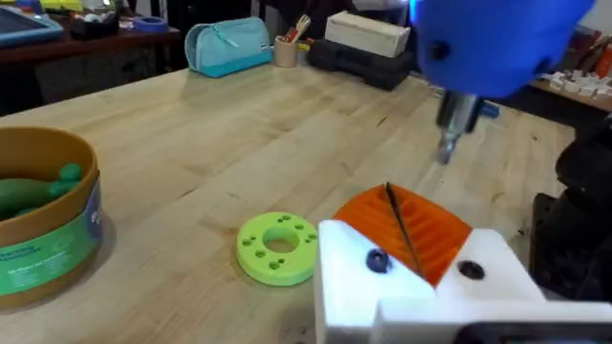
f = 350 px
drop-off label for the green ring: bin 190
<question>Depth estimate for the spot at pixel x=151, y=147, please. In inches, please. Reply in plain English.</question>
<answer>About 19.1in.</answer>
<question>Say the depth of the spot at pixel x=604, y=252. In inches, please. Reply in plain English.</question>
<answer>Close to 15.6in.</answer>
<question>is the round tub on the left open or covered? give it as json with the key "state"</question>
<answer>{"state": "open"}</answer>
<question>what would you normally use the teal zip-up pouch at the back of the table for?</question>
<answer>it's normally used for keeping small things like pens and pencils together.</answer>
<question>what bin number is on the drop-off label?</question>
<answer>the label says bin 190.</answer>
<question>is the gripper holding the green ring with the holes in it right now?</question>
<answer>no, the green ring is lying on the table.</answer>
